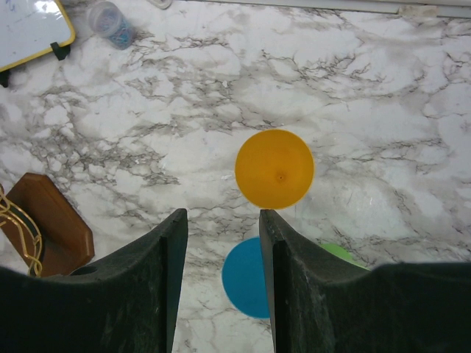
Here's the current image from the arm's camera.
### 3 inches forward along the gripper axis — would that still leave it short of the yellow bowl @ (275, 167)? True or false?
True

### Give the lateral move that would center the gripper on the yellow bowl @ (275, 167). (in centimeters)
4.9 centimeters to the right

